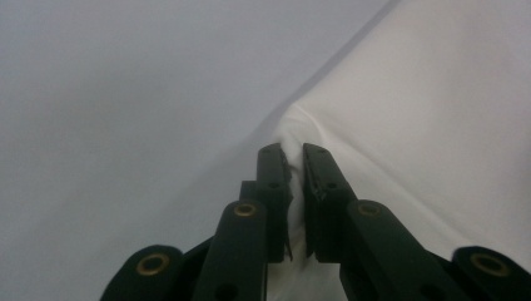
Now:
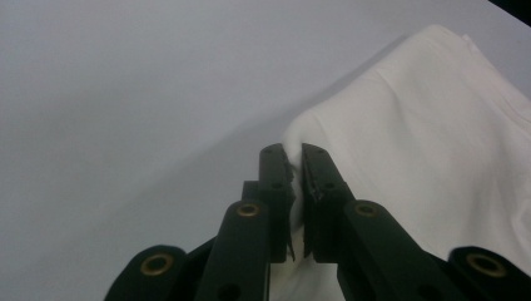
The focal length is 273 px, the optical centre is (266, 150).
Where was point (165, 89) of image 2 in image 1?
[149, 57]
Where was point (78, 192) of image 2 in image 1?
[56, 185]
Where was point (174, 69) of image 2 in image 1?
[158, 32]
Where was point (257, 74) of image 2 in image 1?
[257, 27]
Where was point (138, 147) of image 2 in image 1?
[121, 127]
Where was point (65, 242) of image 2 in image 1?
[45, 242]
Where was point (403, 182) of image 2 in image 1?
[447, 139]
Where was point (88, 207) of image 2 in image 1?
[68, 201]
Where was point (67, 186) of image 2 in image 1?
[43, 179]
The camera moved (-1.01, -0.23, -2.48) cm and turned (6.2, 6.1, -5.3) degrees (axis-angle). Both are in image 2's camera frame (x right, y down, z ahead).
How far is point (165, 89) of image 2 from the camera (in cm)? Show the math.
Match in image 1: (149, 57)
Lens distortion: small
With the camera's turn undone = (149, 57) rotated by (-6.2, -6.1, 5.3) degrees = (126, 73)
Parallax in x = 126 − 165 = -39 px
Pixels from centre = 126 − 266 = -140 px
Depth = (focal length × move right − pixels from centre × move ahead) / parallax = (273 × (-1.01) − (-140) × (-2.48)) / (-39) = (-275.73 − 347.2) / (-39) = -622.93 / (-39) = 16.0 cm
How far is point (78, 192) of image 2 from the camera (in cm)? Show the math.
Match in image 1: (56, 185)
Lens distortion: small
With the camera's turn undone = (56, 185) rotated by (-6.2, -6.1, 5.3) degrees = (-3, 197)
Parallax in x = -3 − 78 = -81 px
Pixels from centre = -3 − 266 = -269 px
Depth = (focal length × move right − pixels from centre × move ahead) / parallax = (273 × (-1.01) − (-269) × (-2.48)) / (-81) = (-275.73 − 667.12) / (-81) = -942.85 / (-81) = 11.6 cm
